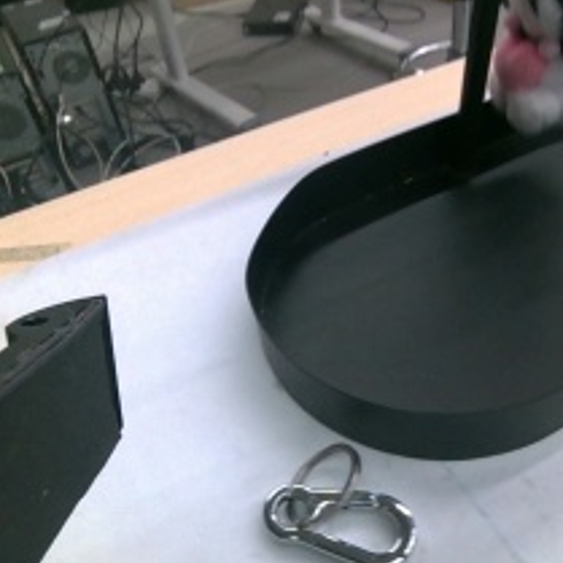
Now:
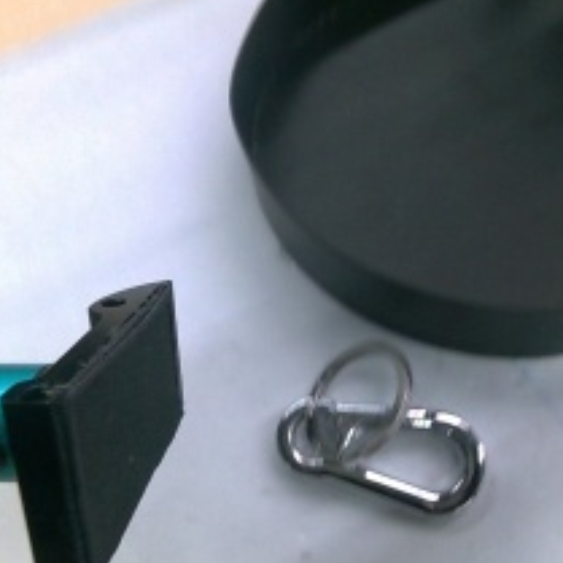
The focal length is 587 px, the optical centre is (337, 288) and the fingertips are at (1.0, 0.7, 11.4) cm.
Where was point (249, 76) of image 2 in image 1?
[260, 262]
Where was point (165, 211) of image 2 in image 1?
[194, 355]
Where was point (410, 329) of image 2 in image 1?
[367, 439]
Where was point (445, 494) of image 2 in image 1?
[384, 553]
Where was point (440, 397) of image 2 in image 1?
[387, 487]
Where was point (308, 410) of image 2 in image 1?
[287, 492]
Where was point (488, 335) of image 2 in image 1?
[422, 438]
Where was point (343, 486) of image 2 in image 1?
[311, 550]
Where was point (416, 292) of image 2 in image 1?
[362, 402]
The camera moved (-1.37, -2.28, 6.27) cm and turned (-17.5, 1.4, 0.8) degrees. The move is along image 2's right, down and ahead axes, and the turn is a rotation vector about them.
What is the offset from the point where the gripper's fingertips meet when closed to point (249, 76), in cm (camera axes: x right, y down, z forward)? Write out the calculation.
In image 1: (260, 262)
Lens distortion: small
Corrected for the turn = (260, 262) rotated by (17.5, -1.4, -0.8) degrees = (238, 75)
Shift in x = 238 - 249 = -11 px
Pixels from centre = 238 - 337 = -99 px
Depth = (focal length · move right - pixels from centre · move ahead) / shift = (587 · (-1.37) - (-99) · 6.27) / (-11) = (-804.19 - (-620.73)) / (-11) = -183.46 / (-11) = 16.7 cm
Right of the camera = (x - centre x) · depth / focal length = (249 - 337) · 16.7 / 587 = -2.5 cm
Down from the camera = (y - centre y) · depth / focal length = (76 - 288) · 16.7 / 587 = -6.0 cm
Offset = (right, down, depth) - fingertips = (-2.5, -6.0, 16.7) - (1.0, 0.7, 11.4) = (-3.5, -6.7, 5.3) cm
Is that point where the fingertips would close? no
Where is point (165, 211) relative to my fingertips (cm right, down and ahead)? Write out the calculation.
In image 1: (194, 355)
Lens distortion: small
Corrected for the turn = (194, 355) rotated by (17.5, -1.4, -0.8) degrees = (177, 176)
Shift in y = 176 - 211 = -35 px
Pixels from centre = 176 - 288 = -112 px
Depth = (focal length · move down - pixels from centre · move ahead) / shift = (587 · (-2.28) - (-112) · 6.27) / (-35) = (-1338.36 - (-702.24)) / (-35) = -636.12 / (-35) = 18.2 cm
Right of the camera = (x - centre x) · depth / focal length = (165 - 337) · 18.2 / 587 = -5.3 cm
Down from the camera = (y - centre y) · depth / focal length = (211 - 288) · 18.2 / 587 = -2.4 cm
Offset = (right, down, depth) - fingertips = (-5.3, -2.4, 18.2) - (1.0, 0.7, 11.4) = (-6.3, -3.1, 6.8) cm
Is that point where the fingertips would close? no
